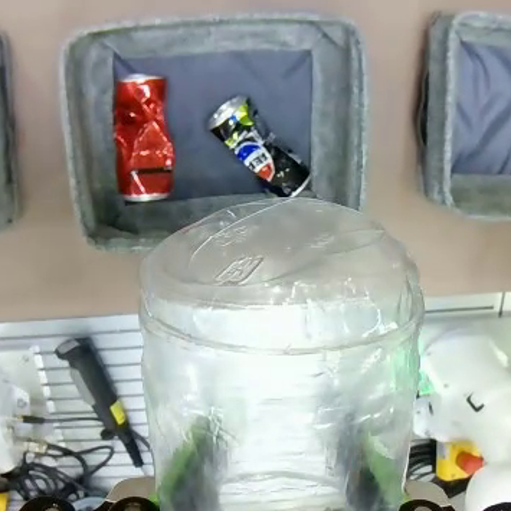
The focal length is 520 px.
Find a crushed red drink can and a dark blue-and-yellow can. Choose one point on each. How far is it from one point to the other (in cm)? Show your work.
Crushed red drink can: at (143, 137), depth: about 48.9 cm
Dark blue-and-yellow can: at (255, 143), depth: about 50.1 cm
Offset across the image: about 11.1 cm
Depth offset = 50.1 - 48.9 = 1.2 cm
Total distance = sqrt(offset across the image^2 + depth offset^2) = sqrt(11.1^2 + 1.2^2) = 11.2 cm
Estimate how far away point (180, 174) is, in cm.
54.8
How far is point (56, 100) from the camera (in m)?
0.502
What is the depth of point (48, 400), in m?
0.819
